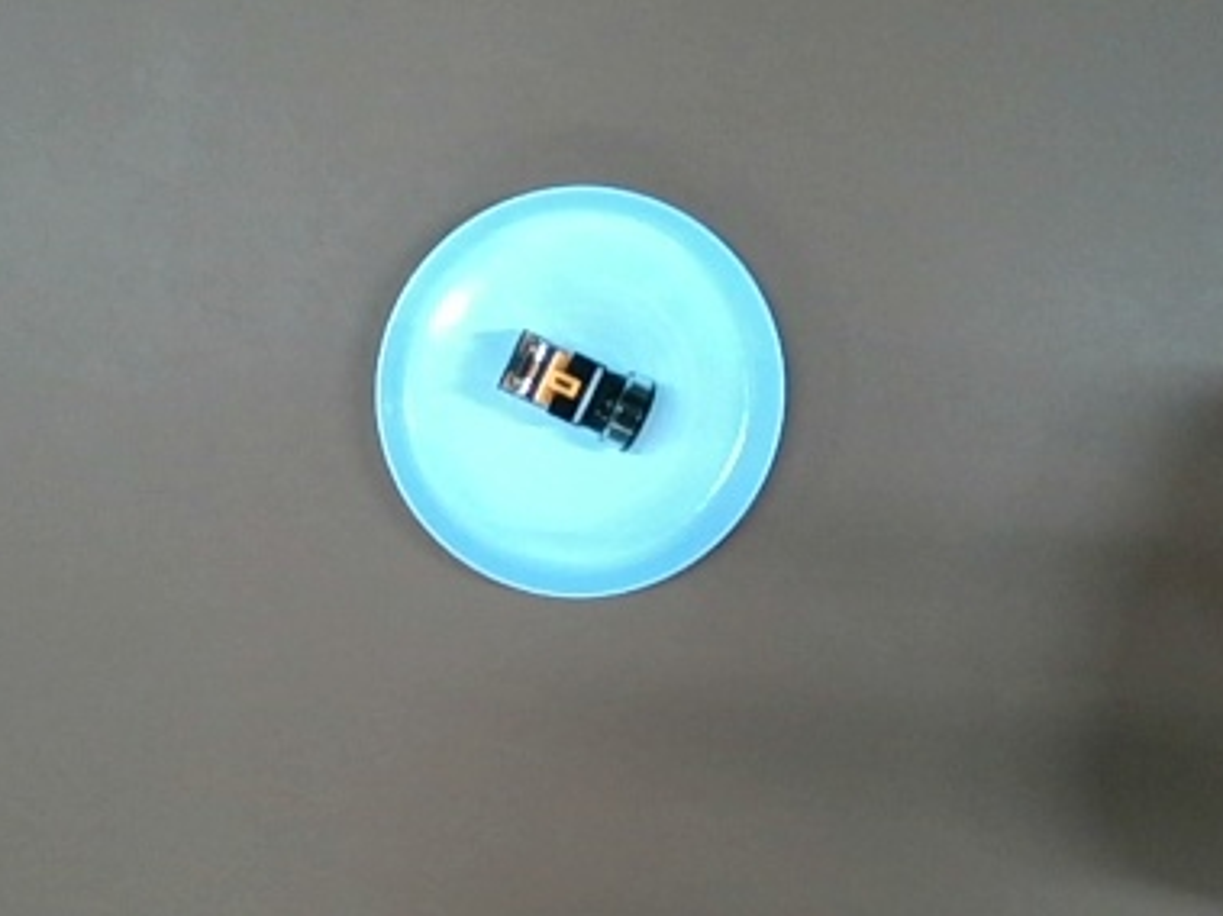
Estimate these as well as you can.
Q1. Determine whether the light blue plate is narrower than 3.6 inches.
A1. no

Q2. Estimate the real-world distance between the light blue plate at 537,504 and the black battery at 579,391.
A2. Straight line: 2.6 inches.

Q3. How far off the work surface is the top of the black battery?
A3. It reaches 1.5 inches.

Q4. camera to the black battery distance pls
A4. The camera is 21.6 inches from the black battery.

